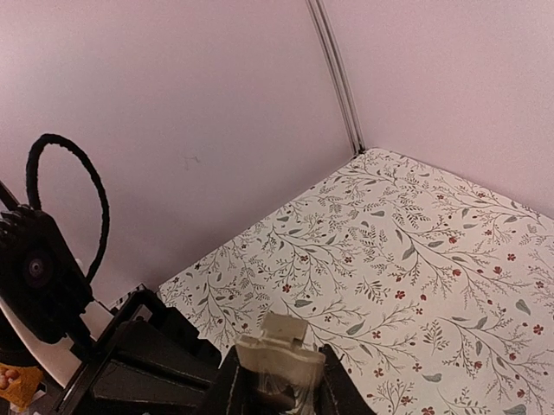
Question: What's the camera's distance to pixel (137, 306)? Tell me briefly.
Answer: 15.2 cm or so.

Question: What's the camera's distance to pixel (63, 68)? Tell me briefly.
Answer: 44.2 cm or so.

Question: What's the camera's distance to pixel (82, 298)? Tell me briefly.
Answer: 10.4 cm or so.

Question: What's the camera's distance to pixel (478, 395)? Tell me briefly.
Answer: 26.3 cm or so.

